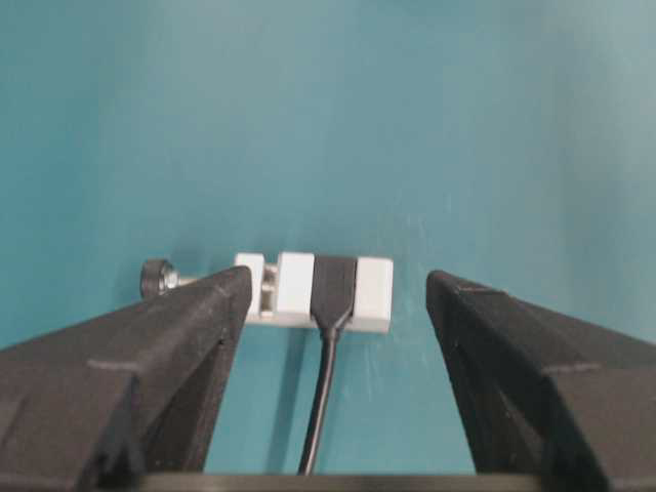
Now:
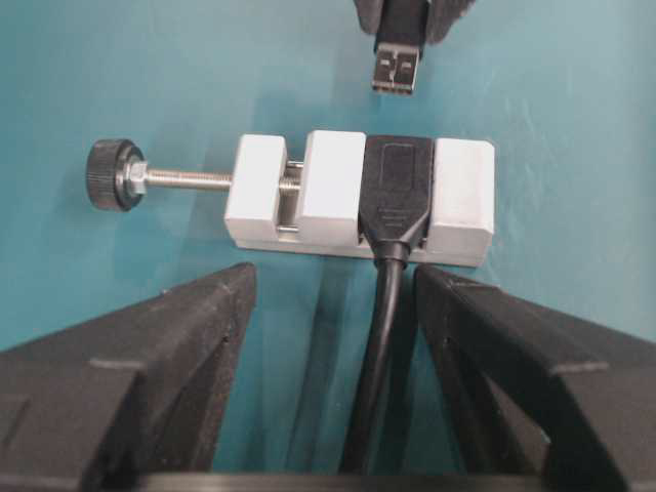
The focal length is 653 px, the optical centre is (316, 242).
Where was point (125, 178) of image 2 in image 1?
[164, 285]
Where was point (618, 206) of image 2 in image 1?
hidden
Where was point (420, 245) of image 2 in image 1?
[349, 322]
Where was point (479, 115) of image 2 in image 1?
[390, 227]
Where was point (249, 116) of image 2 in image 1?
[239, 228]
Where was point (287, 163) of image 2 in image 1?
[265, 272]
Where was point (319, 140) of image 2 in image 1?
[285, 258]
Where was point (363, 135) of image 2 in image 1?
[313, 255]
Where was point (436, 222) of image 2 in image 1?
[356, 313]
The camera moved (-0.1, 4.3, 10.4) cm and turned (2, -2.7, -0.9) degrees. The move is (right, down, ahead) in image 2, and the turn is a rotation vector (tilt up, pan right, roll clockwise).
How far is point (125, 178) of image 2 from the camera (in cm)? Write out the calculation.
Match in image 1: (164, 285)
Lens distortion: small
Without the rotation = (164, 285) rotated by (-2, 2.7, 0.9) degrees = (195, 305)
Disparity in y = 305 - 178 = 127 px
Pixels from centre = 305 - 242 = 63 px
Depth = (focal length · move down - pixels from centre · move ahead) / disparity = (653 · 4.3 - 63 · 10.4) / 127 = (2807.9 - 655.2) / 127 = 2152.7 / 127 = 17.0 cm
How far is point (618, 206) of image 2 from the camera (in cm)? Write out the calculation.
Match in image 1: hidden, so can't triangulate
Depth ≈ 18.3 cm
